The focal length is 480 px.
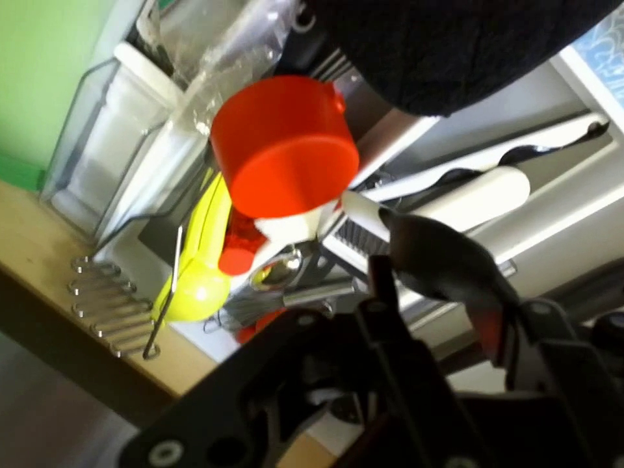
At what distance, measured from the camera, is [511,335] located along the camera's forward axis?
12.6 centimetres

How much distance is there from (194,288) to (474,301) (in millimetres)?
301

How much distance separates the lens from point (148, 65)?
0.342 m

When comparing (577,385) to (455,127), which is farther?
(455,127)

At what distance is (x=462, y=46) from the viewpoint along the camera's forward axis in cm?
22.0

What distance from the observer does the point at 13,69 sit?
0.364 m

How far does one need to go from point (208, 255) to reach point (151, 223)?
3.49 inches

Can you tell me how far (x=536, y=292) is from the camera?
1.177ft

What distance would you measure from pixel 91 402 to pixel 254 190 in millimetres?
148

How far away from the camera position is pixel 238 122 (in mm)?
283

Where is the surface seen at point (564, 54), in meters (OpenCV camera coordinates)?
(0.126, -0.089, 0.231)

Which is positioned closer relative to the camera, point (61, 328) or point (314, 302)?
point (61, 328)

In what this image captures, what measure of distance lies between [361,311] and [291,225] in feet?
0.857

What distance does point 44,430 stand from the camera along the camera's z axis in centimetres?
25.6

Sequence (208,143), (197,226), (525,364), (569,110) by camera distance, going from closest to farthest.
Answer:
(525,364), (569,110), (208,143), (197,226)

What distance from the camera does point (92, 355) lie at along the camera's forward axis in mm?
295

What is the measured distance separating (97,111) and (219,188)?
0.379 ft

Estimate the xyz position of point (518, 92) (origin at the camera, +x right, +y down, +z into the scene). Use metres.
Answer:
(0.126, -0.086, 0.284)

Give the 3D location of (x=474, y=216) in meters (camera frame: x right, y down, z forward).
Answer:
(0.110, -0.012, 0.316)

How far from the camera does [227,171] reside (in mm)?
285

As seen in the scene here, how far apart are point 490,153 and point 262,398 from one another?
0.255 metres

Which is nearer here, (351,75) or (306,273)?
(351,75)

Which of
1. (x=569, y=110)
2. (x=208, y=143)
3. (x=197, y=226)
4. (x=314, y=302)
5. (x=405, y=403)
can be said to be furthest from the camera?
(x=314, y=302)
